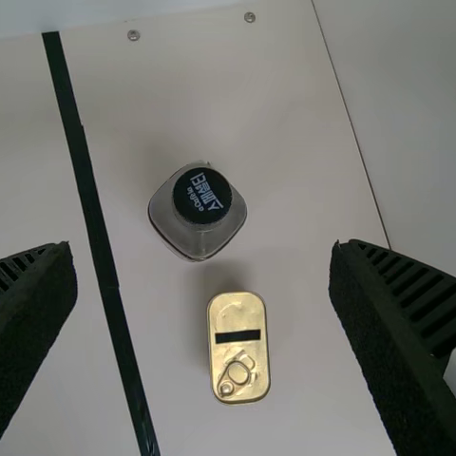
(1) Would you say the black cap at (202,197) is wider than 5.6 centimetres? (Y/N)
Solution: N
(2) Report the depth value at the black cap at (202,197). Report lengths in cm.
Solution: 24.1
